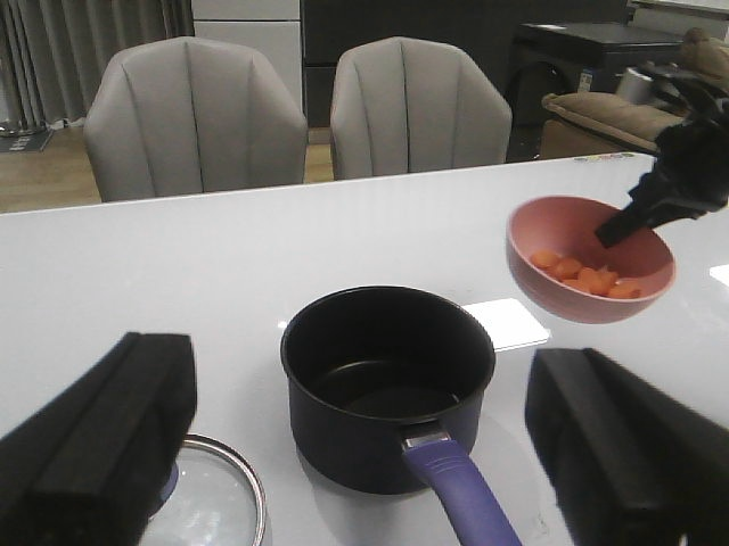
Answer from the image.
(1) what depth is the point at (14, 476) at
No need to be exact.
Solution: 73 mm
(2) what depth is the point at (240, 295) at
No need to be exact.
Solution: 653 mm
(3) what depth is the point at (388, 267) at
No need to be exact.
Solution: 716 mm
